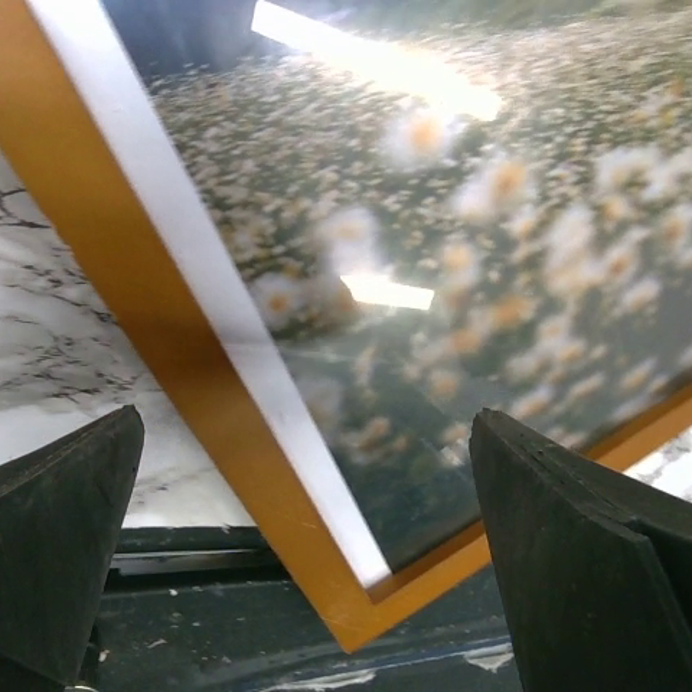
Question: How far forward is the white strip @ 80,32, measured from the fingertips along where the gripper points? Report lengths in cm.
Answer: 4.6 centimetres

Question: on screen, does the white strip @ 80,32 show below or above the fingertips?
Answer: above

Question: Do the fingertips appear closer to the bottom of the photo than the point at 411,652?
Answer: no

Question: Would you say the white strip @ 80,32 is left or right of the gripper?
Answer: left

